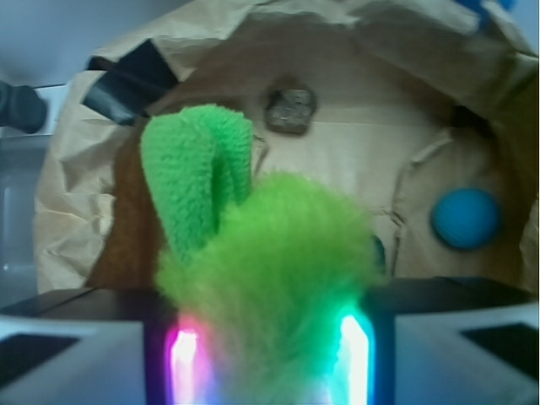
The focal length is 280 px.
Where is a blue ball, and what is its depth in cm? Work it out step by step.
Location: (465, 218)
Edge pixels: (430, 218), (499, 218)
Apparent size = 499 − 430 = 69 px
Real size ≈ 4.2 cm
Depth = focal length × real size ÷ apparent size = 280 × 4.2 ÷ 69 = 17.0 cm
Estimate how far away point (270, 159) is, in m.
0.21
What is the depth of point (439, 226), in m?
0.19
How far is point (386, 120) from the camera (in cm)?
20.6
